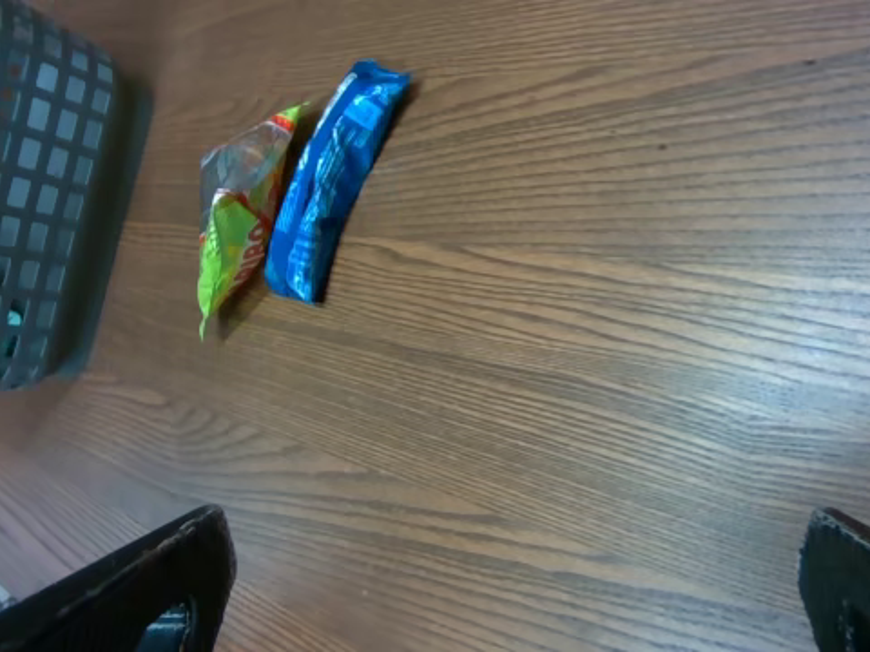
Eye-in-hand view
Aligning the claw with the shiny blue packet in the gripper's frame takes 0.126 meters left and 0.011 meters up.
Along the tool axis, the shiny blue packet sits beyond the tool tip by 0.369 meters.
